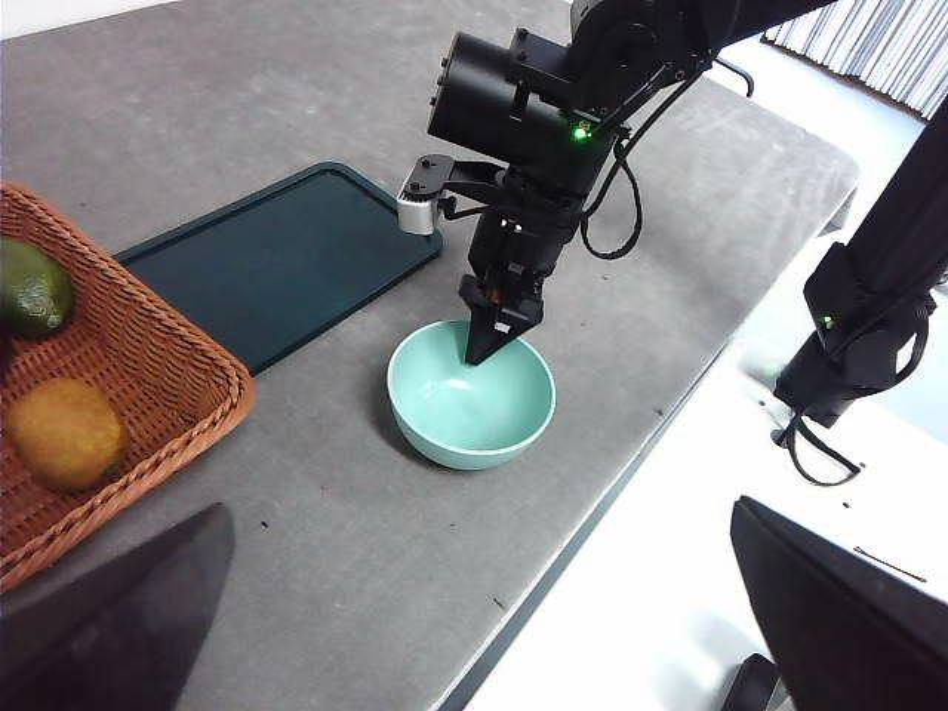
hand lateral shift for the green fruit at (31, 289) - Left 11.9 inches.
sensor-to-green fruit at (31, 289) distance - 17.7 inches.
left or right from the jaws to the orange fruit at (62, 433) - Left.
